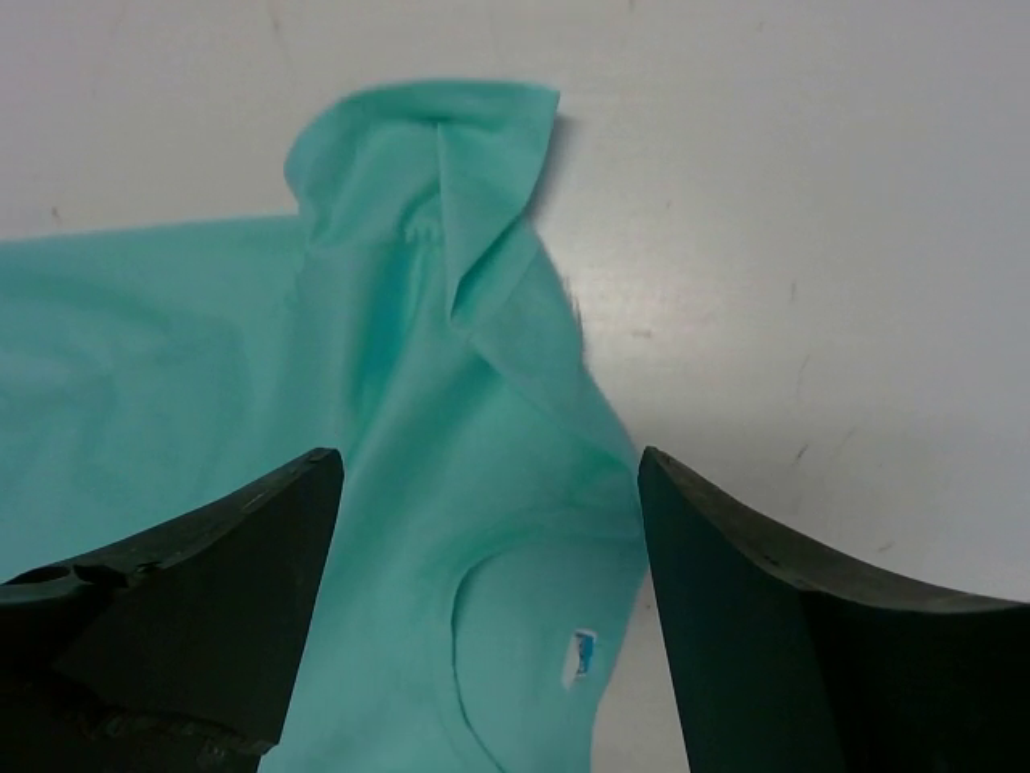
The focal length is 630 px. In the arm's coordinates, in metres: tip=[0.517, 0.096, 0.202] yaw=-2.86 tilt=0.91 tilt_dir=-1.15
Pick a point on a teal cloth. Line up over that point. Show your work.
Teal cloth: at (391, 326)
Going straight down, the gripper lands at: (565, 431)
Gap right in the picture ≈ -0.088 m
Gap up in the picture ≈ 0.055 m
Picture right, in the arm's axes = (cos(yaw), sin(yaw)) = (cos(-2.86), sin(-2.86)) = (-0.961, -0.278)
Picture up, in the arm's axes = (-sin(yaw), cos(yaw)) = (0.278, -0.961)
Move = gap right × picture right + gap up × picture up = -0.088 × (-0.961, -0.278) + 0.055 × (0.278, -0.961) = (0.100, -0.028) m
Goal = tip + move = (0.517, 0.096) + (0.100, -0.028) = (0.617, 0.068) m
Length of the move = √(0.100² + (-0.028)²) = 0.104 m
Lined up already (within 0.02 m)? 0.104 ≥ 0.02, so no
